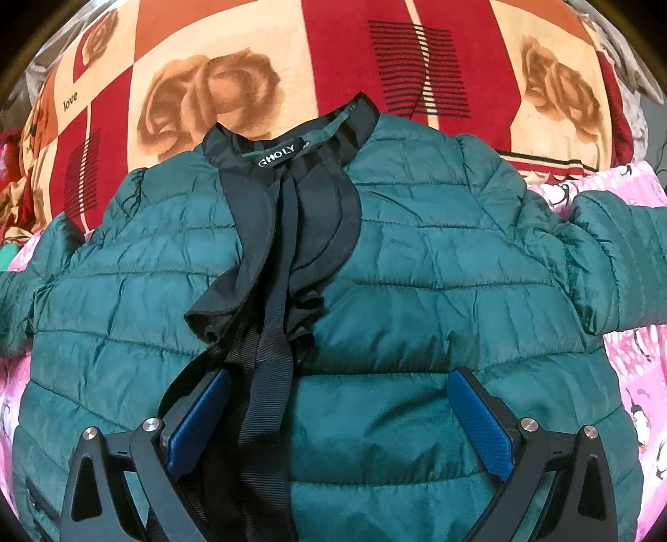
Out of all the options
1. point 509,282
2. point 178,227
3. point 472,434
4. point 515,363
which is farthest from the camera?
point 178,227

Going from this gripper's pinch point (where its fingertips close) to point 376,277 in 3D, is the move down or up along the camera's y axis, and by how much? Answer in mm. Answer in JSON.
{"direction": "up", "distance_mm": 45}

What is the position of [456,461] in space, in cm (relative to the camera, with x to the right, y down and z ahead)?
(4.4, 6.1, 7.1)

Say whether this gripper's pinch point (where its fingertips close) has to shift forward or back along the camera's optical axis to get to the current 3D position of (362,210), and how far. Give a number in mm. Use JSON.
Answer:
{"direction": "forward", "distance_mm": 41}

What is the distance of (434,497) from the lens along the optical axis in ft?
0.208

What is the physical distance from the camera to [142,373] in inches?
3.84

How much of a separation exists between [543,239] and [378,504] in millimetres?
189

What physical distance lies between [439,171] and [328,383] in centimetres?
18.9

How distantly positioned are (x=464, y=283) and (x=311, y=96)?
0.761ft

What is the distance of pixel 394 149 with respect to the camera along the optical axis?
19.2 cm

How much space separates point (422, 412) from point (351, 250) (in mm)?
94

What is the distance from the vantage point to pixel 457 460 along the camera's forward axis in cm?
7.2

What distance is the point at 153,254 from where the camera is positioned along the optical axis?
0.148m

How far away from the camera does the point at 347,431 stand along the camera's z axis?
82mm

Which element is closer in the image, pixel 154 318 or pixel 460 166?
pixel 154 318

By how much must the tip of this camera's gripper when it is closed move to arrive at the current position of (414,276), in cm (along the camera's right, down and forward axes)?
(4.3, -4.6, 0.6)

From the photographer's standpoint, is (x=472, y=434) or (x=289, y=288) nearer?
(x=472, y=434)

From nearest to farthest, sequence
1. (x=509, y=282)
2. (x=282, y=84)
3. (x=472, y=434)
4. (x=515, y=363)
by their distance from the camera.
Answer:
(x=472, y=434) < (x=515, y=363) < (x=509, y=282) < (x=282, y=84)

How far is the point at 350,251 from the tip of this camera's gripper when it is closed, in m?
0.063

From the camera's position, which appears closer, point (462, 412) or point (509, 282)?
point (462, 412)

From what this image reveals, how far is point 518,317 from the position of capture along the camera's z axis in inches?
4.52

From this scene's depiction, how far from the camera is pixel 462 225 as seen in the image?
0.162 metres

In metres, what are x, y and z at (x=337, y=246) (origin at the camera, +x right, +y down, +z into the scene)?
(0.001, -0.027, 0.145)

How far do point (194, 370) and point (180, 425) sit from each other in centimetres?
3.4

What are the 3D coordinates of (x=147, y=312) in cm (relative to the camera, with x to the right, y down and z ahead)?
(-10.8, 1.0, 11.9)

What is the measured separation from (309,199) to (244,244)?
0.192 feet

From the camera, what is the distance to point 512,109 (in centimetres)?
19.5
